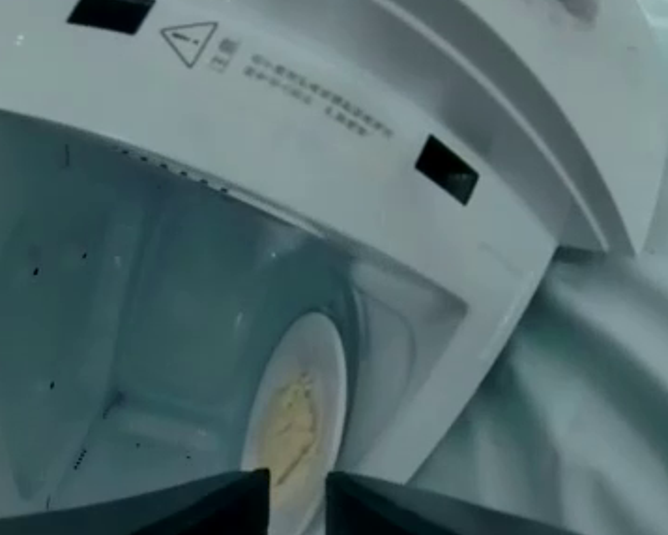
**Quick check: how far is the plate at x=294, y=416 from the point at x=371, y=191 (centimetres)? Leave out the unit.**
13.6

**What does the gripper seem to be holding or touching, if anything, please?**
It seems to be a white dish.

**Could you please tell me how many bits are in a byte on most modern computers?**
Eight bits.

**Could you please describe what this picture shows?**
A robot gripper is at the open front of a white microwave, with a white dish of pale yellow food between its dark fingers.

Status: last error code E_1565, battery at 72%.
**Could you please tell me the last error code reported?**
The last error code reported is E_1565.

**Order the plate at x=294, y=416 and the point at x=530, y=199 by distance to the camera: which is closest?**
point at x=530, y=199

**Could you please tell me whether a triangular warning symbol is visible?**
Yes, there is one.

